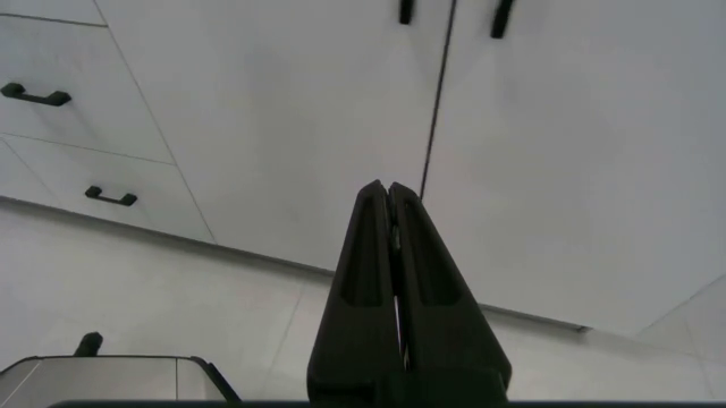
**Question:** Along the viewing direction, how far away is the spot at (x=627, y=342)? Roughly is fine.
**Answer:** The spot at (x=627, y=342) sits about 71 centimeters away.

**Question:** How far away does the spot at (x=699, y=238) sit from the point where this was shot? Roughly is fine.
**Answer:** Somewhere near 44 centimeters.

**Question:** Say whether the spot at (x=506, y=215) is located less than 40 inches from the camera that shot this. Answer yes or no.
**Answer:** Yes.

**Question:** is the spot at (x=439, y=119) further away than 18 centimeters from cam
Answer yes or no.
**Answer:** Yes.

